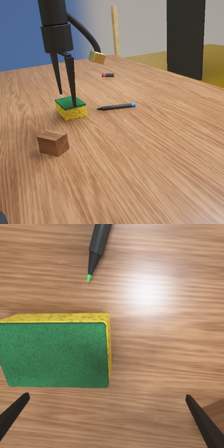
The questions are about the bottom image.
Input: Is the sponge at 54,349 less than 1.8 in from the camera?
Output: no
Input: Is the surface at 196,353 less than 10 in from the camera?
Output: yes
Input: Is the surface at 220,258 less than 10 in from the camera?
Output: yes
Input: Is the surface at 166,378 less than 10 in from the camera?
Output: yes
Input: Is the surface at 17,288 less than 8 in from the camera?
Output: yes
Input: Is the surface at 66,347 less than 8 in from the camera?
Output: yes
